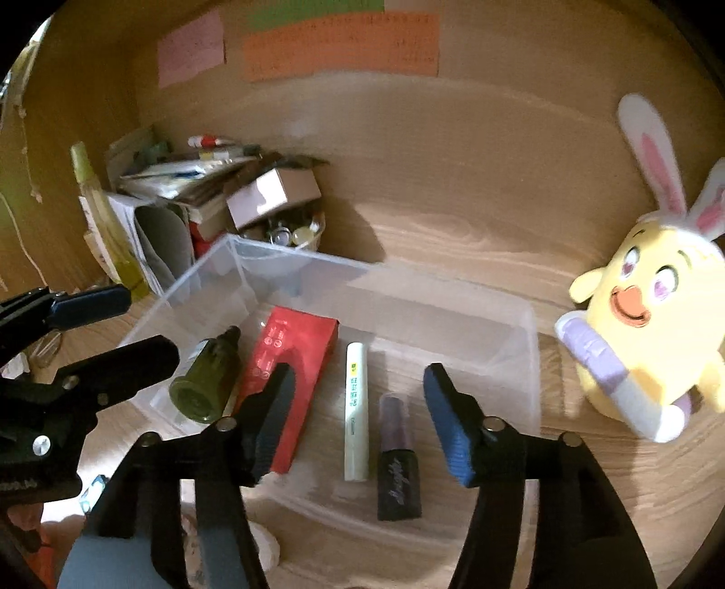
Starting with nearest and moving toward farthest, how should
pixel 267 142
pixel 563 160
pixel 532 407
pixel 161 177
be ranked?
pixel 532 407
pixel 563 160
pixel 161 177
pixel 267 142

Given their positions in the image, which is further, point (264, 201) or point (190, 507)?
point (264, 201)

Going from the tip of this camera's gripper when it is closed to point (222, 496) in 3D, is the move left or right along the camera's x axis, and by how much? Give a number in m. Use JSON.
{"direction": "left", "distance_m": 0.032}

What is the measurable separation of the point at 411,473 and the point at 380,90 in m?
0.292

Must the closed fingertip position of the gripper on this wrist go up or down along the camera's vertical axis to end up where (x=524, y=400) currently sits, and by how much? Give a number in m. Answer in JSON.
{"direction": "down", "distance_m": 0.019}

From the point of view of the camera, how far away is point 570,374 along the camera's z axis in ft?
0.664

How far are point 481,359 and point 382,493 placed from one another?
0.135 meters

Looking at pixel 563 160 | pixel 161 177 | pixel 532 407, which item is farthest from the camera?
pixel 161 177

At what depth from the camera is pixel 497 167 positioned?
0.677 ft

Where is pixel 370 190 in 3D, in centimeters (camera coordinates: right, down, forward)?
(1.2, -11.2, 27.1)

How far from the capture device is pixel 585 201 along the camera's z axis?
183 mm

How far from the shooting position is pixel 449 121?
195 millimetres

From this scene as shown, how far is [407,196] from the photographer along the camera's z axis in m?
0.261

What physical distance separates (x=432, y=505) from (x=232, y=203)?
30.7cm

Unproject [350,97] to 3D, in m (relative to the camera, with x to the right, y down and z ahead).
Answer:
(-0.008, -0.188, 0.209)

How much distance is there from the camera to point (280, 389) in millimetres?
95

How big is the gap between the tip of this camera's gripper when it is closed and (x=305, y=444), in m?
0.087

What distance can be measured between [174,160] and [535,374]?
43.3 cm

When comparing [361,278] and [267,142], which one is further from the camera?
[267,142]

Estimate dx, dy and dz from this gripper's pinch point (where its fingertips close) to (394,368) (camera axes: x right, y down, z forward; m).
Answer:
(0.028, 0.018, 0.090)

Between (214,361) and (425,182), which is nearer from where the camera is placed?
(214,361)

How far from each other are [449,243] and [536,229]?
0.094m

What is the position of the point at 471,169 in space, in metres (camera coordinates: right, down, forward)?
(0.103, -0.119, 0.217)

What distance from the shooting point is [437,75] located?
0.559 feet

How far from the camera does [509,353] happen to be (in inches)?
7.05

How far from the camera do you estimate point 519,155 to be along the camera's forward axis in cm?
18.9

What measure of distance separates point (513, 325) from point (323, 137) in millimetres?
244
